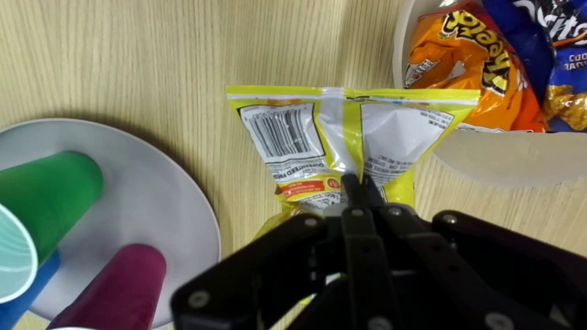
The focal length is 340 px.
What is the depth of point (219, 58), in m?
0.297
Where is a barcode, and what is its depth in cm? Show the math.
Location: (278, 127)
Opposite edges: (256, 137), (303, 129)
Size in pixels = √((303 - 256)² + (137 - 129)²) = 48 px
Actual size ≈ 2.3 cm
Depth = focal length · actual size / size in pixels = 340 · 2.3 / 48 = 16.3 cm
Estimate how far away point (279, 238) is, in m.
0.111
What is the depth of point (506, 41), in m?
0.212
